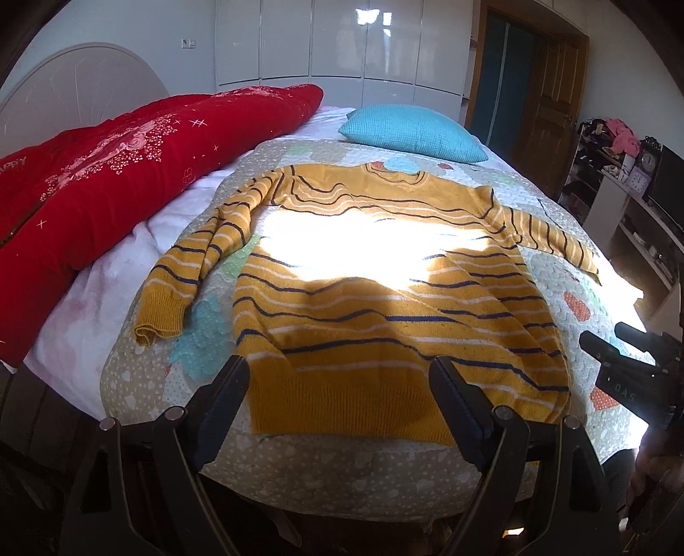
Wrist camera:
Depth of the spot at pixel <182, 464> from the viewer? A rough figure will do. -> 5 centimeters.
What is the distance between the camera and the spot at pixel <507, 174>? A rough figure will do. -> 64 centimeters.
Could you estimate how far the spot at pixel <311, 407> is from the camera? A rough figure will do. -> 18 centimeters.
